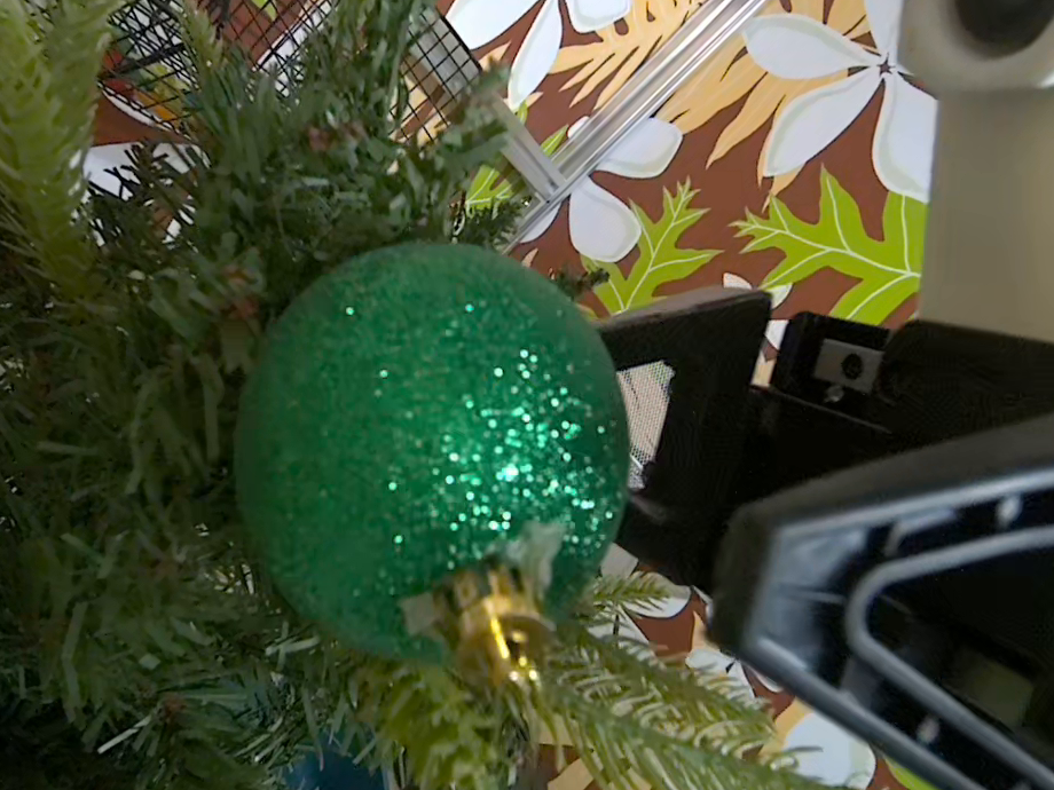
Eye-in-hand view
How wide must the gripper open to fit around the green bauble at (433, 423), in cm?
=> 5.5 centimeters.
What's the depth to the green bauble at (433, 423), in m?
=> 0.098 meters.
